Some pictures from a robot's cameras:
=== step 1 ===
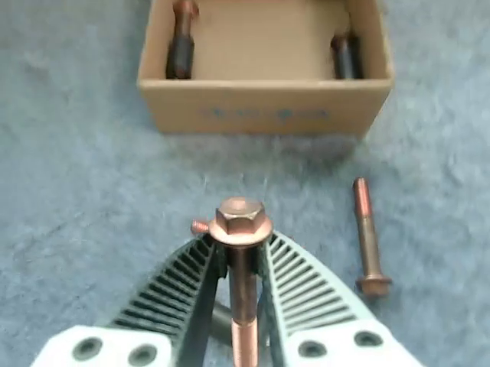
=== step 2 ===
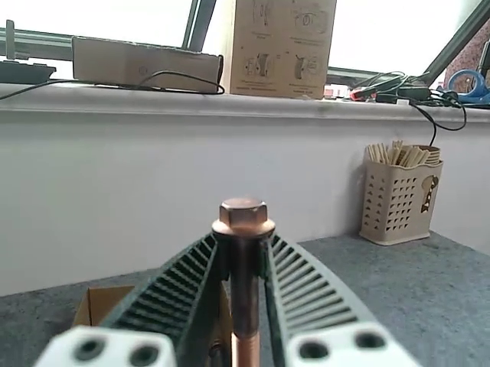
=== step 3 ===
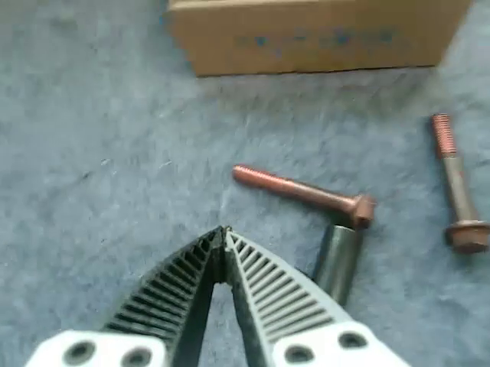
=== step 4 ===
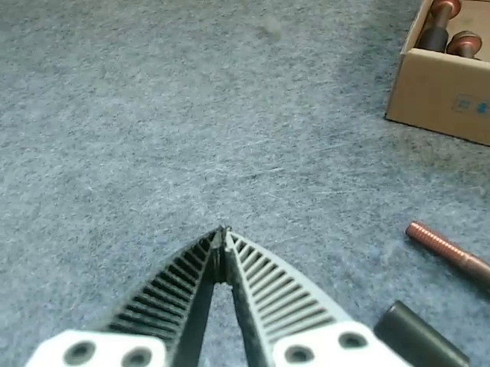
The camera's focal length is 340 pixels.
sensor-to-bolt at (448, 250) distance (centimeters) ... 16.6
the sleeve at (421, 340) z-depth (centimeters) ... 14.1
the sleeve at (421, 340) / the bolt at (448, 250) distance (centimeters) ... 4.8
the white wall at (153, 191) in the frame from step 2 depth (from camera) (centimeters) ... 49.6
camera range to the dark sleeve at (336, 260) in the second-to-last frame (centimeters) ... 15.0
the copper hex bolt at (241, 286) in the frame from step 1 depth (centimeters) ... 12.3
